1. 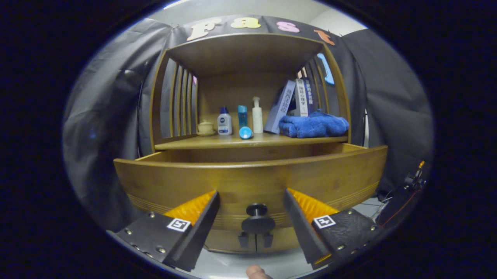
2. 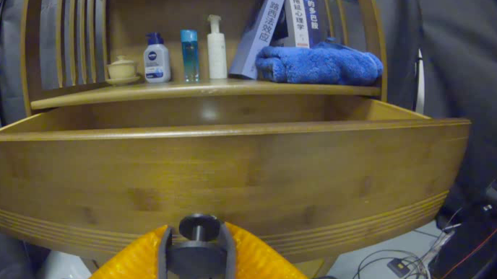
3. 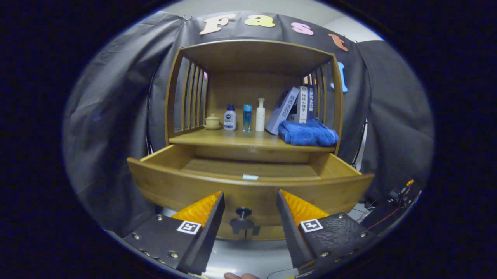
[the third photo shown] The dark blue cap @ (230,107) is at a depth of 567 millimeters.
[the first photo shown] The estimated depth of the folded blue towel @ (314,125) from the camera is 269 millimeters.
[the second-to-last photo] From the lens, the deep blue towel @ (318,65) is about 289 millimeters away.
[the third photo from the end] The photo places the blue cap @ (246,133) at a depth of 321 millimeters.
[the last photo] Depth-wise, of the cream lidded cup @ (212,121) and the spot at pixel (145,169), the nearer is the spot at pixel (145,169).
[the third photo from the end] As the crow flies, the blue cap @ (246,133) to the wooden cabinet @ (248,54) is 385 millimeters.
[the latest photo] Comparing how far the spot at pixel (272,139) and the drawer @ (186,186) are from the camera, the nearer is the drawer @ (186,186).
